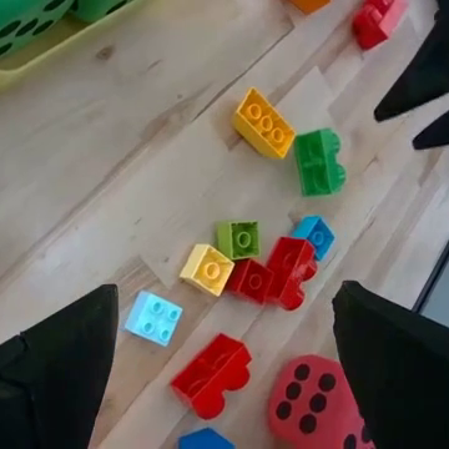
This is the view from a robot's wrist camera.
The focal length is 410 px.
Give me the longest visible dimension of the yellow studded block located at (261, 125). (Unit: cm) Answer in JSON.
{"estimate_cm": 6.3}
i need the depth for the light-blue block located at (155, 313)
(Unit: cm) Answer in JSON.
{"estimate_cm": 30.3}
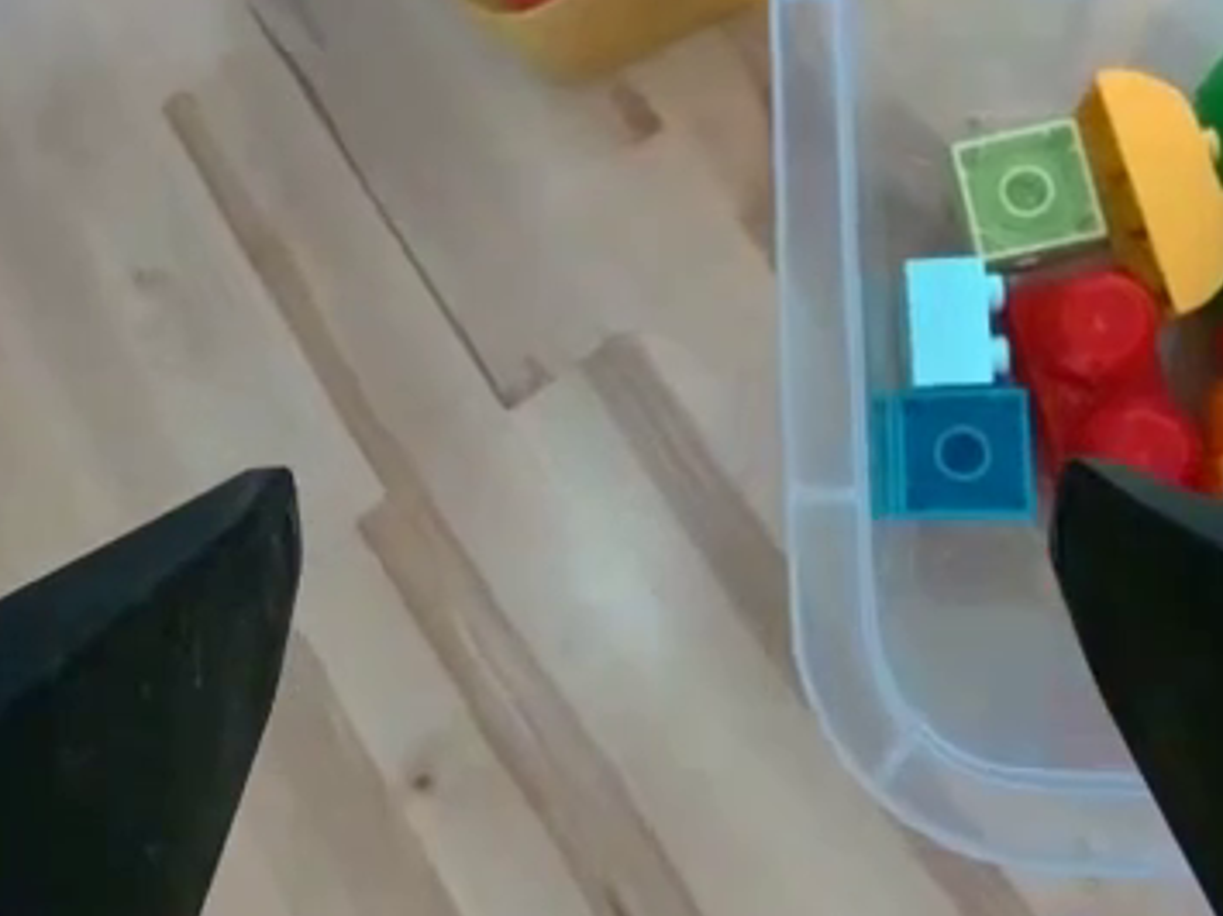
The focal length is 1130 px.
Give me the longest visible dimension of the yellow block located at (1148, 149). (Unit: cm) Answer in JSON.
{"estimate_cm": 6.1}
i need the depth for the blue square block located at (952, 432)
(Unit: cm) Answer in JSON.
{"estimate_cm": 27.7}
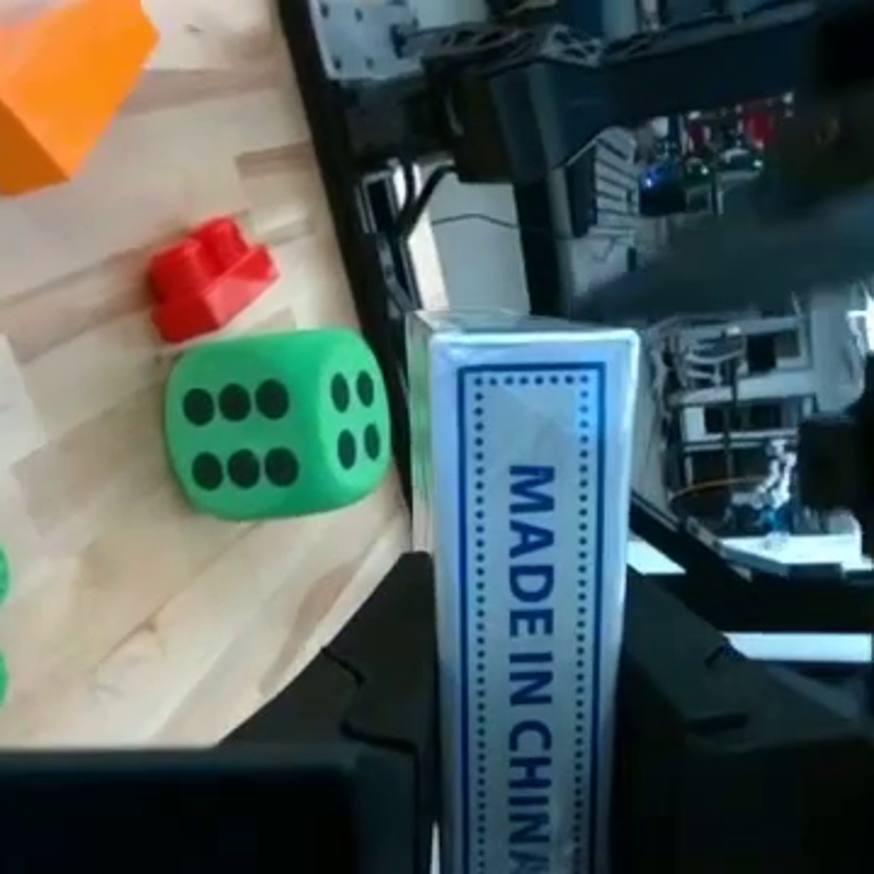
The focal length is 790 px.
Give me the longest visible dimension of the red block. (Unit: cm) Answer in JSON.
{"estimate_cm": 6.2}
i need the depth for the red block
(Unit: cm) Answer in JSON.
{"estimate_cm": 35.9}
